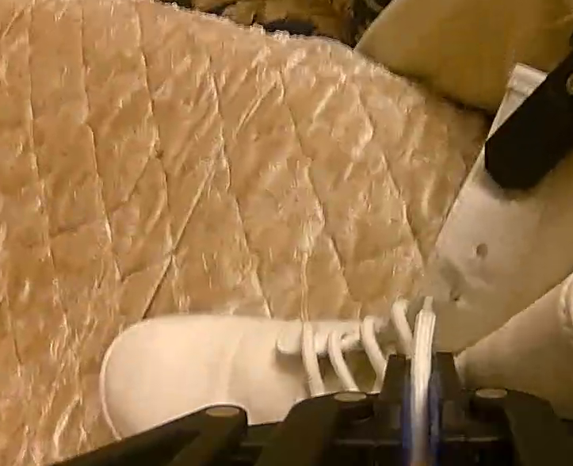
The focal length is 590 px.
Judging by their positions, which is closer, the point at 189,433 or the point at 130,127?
the point at 189,433

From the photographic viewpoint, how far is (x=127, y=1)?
40.8cm

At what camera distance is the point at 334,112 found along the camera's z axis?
342 mm

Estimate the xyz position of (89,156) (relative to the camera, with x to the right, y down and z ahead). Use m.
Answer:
(-0.126, -0.047, 0.357)

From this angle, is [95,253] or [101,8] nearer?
[95,253]

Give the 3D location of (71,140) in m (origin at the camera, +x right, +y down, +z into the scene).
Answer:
(-0.142, -0.058, 0.362)

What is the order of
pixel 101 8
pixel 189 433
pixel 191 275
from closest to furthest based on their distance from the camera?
1. pixel 189 433
2. pixel 191 275
3. pixel 101 8

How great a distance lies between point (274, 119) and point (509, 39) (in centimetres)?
14.2

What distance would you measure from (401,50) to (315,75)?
6.3 cm

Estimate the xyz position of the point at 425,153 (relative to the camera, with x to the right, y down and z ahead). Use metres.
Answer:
(0.078, -0.045, 0.326)

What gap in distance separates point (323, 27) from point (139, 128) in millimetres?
504

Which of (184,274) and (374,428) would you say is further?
(184,274)

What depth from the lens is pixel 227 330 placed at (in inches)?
10.44

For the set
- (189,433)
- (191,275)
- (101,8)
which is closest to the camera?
(189,433)

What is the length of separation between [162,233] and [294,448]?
263 mm

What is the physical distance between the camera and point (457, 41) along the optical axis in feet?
1.049

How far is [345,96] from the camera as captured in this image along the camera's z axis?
0.348 metres

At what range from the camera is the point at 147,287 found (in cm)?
32.7

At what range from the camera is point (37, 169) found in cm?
36.2

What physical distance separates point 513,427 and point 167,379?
19.4 cm

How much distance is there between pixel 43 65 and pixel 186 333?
0.239m

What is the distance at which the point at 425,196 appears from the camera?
0.315m

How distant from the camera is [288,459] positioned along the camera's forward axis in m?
0.080
